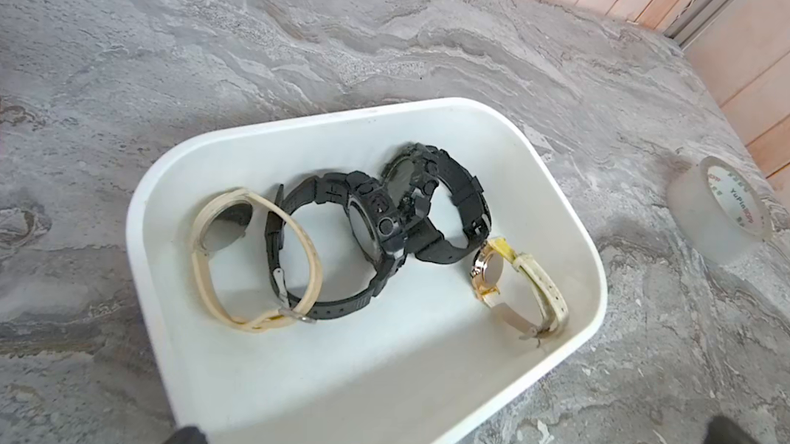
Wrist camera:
Q: Quick question: if the gripper goes left, does it move toward the black-strapped watch located at x=421, y=165?
A: Yes.
Q: Should the robot shift its gripper right or left to make more space between the gripper and the cream-strapped watch located at x=495, y=251?
A: left
Q: Up or down: where is the cream-strapped watch located at x=495, y=251 in the image relative to the black-strapped watch located at x=421, y=165?
A: down
